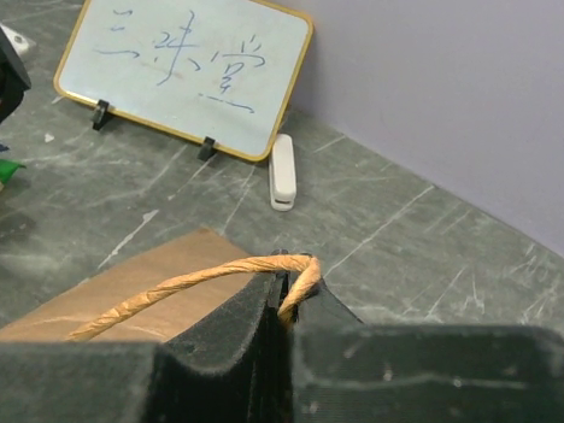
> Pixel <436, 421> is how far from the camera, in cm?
4.0 centimeters.
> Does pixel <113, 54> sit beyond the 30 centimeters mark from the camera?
Yep.
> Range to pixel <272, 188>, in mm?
607 millimeters.
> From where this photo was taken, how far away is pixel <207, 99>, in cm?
62.7 centimeters.
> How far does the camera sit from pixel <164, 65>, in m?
0.631 meters.
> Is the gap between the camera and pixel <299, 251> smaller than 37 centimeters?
Nope.
